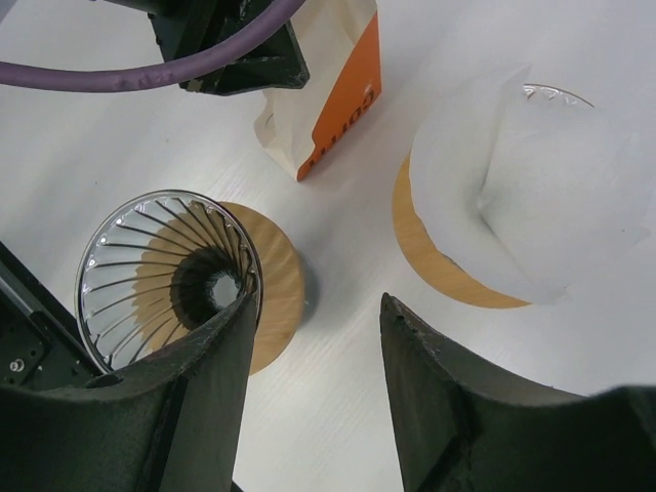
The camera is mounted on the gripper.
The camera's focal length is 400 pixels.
The range from the camera to the spot at pixel [226, 114] is 17.0 inches.
The range from the camera to the spot at pixel [160, 47] is 8.2 inches.
The range from the camera to the spot at pixel [562, 280] is 6.3 inches.
The range from the camera to the spot at pixel [371, 387] is 14.8 inches.
The range from the camera to the spot at pixel [99, 141] is 18.0 inches.
The range from the camera to the spot at pixel [371, 457] is 14.5 inches.
The spot at pixel [250, 87] lies at roughly 9.8 inches from the camera.
